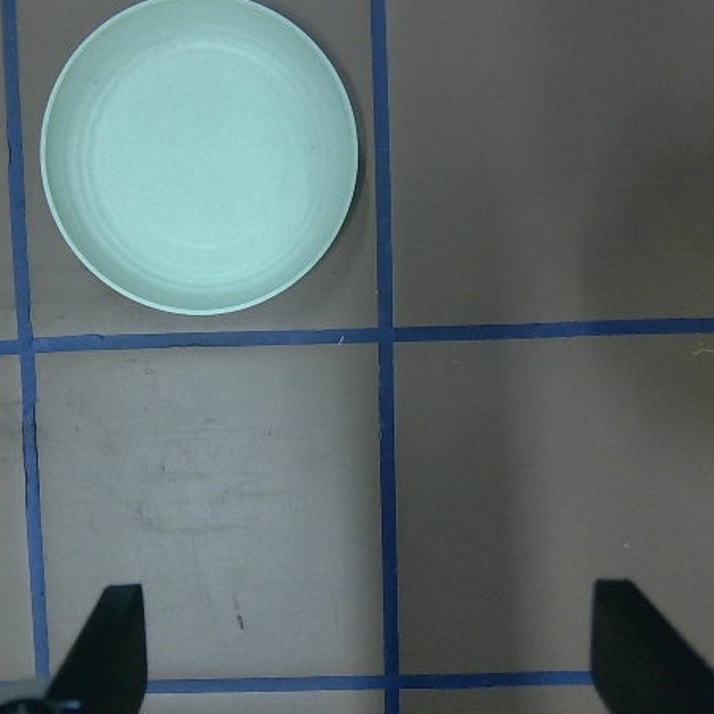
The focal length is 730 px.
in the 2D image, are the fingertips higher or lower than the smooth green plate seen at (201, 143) lower
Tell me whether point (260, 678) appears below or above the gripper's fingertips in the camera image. below
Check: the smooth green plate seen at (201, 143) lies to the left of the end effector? yes
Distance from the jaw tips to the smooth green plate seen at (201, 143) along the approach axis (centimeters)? 33.7 centimeters
